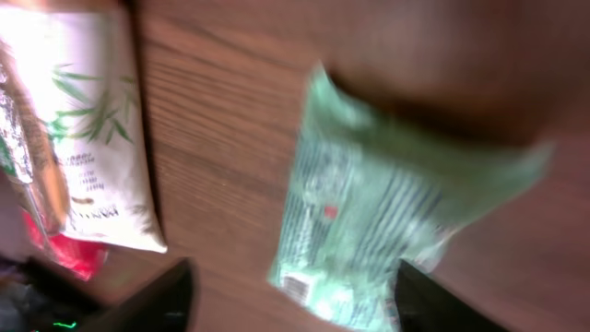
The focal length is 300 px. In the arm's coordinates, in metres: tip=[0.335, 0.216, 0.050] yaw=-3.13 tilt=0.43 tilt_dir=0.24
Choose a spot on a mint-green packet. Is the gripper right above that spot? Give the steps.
Mint-green packet: at (390, 187)
Going straight down, the gripper lands at: (327, 210)
Offset right in the image ~ 0.022 m
Offset up in the image ~ 0.016 m
Image right, in the arm's axes = (cos(yaw), sin(yaw)) = (cos(-3.13), sin(-3.13)) = (-1.000, -0.012)
Image up, in the arm's axes = (-sin(yaw), cos(yaw)) = (0.012, -1.000)
Move = offset right * image right + offset up * image up = 0.022 * (-1.000, -0.012) + 0.016 * (0.012, -1.000) = (-0.022, -0.016) m
Target = tip + move = (0.335, 0.216) + (-0.022, -0.016) = (0.313, 0.200) m
Length of the move = sqrt((-0.022)**2 + (-0.016)**2) = 0.027 m
Lined up (within 0.02 m)? 0.027 >= 0.02, so no
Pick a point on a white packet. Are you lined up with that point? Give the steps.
White packet: at (70, 46)
Going straight down, the gripper lands at: (327, 210)
Offset right in the image ~ -0.110 m
Offset up in the image ~ 0.058 m
Image right, in the arm's axes = (cos(yaw), sin(yaw)) = (cos(-3.13), sin(-3.13)) = (-1.000, -0.012)
Image up, in the arm's axes = (-sin(yaw), cos(yaw)) = (0.012, -1.000)
Move = offset right * image right + offset up * image up = -0.110 * (-1.000, -0.012) + 0.058 * (0.012, -1.000) = (0.111, -0.057) m
Target = tip + move = (0.335, 0.216) + (0.111, -0.057) = (0.446, 0.159) m
Length of the move = sqrt(0.111**2 + (-0.057)**2) = 0.125 m
Lined up (within 0.02 m)? 0.125 >= 0.02, so no
